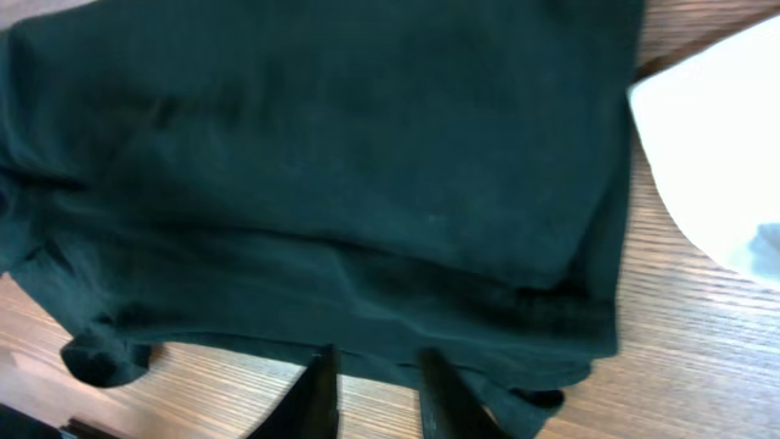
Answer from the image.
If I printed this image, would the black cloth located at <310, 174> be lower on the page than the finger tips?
no
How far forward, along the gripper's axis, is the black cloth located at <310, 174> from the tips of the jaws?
around 12.4 centimeters
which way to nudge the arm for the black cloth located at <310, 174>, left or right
left
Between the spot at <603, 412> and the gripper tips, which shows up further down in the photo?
the spot at <603, 412>
